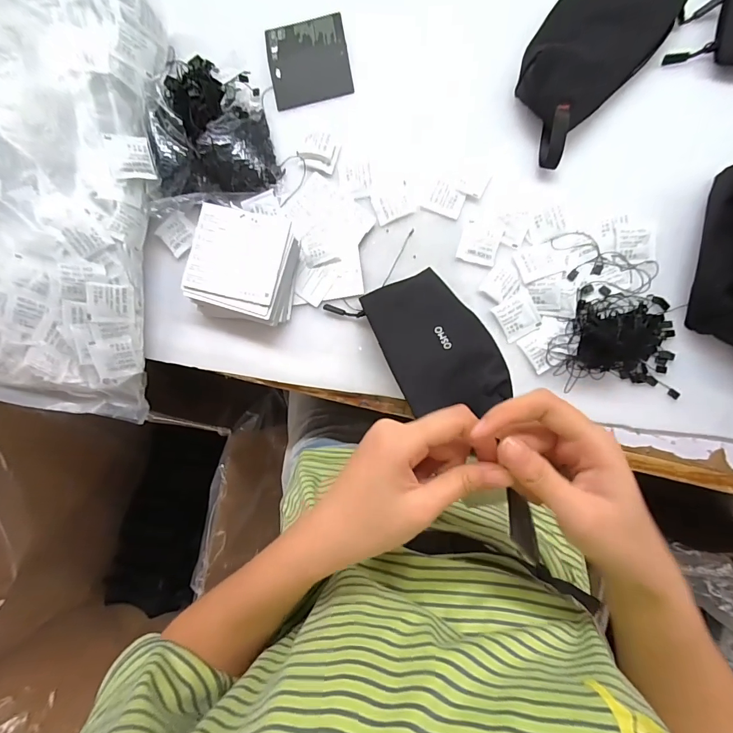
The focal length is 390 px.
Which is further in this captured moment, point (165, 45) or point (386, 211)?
point (165, 45)

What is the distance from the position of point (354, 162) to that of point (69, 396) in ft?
1.36

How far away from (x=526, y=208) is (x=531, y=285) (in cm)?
8.3

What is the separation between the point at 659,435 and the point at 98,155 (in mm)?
636

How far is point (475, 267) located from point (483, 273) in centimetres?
1.1

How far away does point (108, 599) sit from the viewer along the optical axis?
103.1 centimetres

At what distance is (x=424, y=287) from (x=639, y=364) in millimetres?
229

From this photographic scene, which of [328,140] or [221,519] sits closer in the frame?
[328,140]

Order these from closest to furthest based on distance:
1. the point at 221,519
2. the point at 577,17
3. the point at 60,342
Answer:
the point at 577,17 < the point at 60,342 < the point at 221,519

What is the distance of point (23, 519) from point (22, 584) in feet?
0.44

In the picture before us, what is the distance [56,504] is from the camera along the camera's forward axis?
77.7 cm

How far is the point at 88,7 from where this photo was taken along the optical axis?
1.391ft

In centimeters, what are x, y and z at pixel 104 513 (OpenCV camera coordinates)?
(-61.9, 35.0, 93.0)

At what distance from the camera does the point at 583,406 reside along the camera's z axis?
379 millimetres

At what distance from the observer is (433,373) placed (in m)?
0.34

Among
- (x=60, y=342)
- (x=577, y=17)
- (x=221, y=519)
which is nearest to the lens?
(x=577, y=17)

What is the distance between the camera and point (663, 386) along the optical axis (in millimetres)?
374

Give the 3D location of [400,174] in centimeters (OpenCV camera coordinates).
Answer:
(3.9, -20.9, 43.2)

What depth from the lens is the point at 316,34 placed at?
461 mm

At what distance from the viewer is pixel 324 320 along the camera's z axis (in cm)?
42.8

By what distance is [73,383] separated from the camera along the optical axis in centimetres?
43.5

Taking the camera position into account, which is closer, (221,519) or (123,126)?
(123,126)

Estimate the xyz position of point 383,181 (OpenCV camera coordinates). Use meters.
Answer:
(0.020, -0.202, 0.433)
